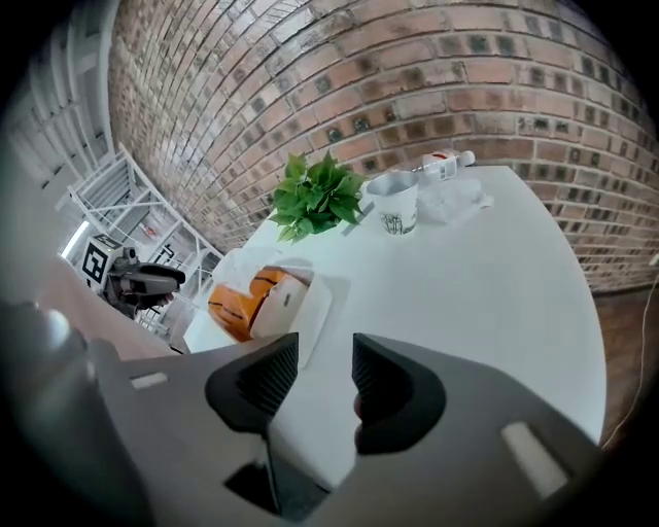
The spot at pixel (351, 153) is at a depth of 35.7 centimeters.
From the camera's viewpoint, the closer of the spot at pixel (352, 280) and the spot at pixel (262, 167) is the spot at pixel (352, 280).
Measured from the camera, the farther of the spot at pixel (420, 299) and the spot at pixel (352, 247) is the spot at pixel (352, 247).
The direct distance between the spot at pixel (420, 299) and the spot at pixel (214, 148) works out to 80.4 centimeters.
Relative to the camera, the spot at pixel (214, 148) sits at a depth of 45.5 centimeters.
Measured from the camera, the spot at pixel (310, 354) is 18.0 centimeters away.
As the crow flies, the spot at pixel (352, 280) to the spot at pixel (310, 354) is 11.6 centimeters.
